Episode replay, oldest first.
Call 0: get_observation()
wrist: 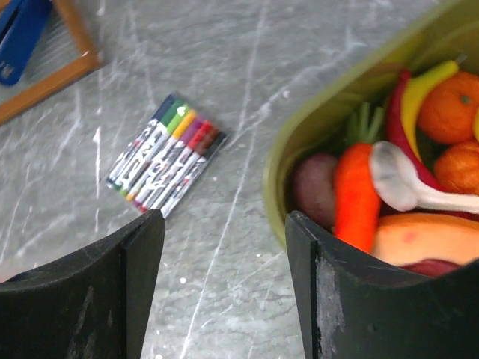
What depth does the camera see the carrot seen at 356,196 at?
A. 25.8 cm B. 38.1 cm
A
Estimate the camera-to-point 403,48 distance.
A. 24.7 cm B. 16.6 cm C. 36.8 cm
A
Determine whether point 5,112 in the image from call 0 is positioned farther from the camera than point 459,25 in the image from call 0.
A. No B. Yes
B
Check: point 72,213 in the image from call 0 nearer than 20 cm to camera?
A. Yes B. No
B
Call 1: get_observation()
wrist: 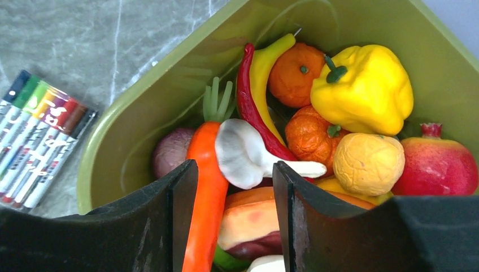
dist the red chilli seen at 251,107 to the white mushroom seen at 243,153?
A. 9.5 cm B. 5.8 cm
B
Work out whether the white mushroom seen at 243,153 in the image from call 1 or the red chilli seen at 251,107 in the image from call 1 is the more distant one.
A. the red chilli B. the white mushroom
A
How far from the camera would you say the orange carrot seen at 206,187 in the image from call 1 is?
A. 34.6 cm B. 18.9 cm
B
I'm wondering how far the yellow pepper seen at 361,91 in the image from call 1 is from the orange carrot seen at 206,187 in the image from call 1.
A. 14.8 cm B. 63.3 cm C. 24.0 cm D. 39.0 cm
A
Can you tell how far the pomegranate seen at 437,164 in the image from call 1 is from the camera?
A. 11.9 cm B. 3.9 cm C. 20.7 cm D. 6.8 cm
C
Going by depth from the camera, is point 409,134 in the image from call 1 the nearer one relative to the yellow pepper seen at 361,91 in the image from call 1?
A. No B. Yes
A
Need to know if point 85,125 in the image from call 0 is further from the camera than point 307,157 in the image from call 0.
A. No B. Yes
B
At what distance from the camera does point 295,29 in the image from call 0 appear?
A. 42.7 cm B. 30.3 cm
A
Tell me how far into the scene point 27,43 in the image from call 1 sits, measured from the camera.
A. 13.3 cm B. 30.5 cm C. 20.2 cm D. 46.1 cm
B
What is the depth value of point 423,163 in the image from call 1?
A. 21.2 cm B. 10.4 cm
A
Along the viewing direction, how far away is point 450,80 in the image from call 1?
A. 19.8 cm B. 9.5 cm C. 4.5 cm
A
